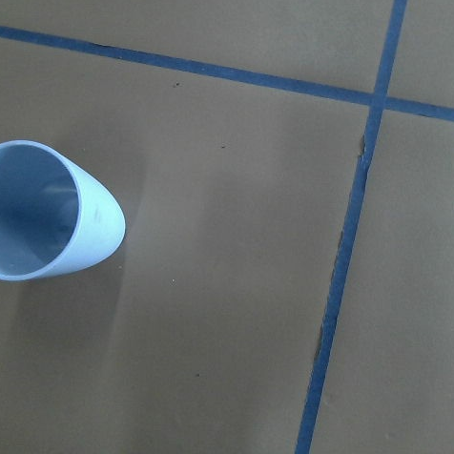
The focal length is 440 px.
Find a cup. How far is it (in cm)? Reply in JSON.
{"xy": [32, 217], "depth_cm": 32.4}
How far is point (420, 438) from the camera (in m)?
0.31
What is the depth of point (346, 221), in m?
0.34
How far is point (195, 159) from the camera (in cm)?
35.0
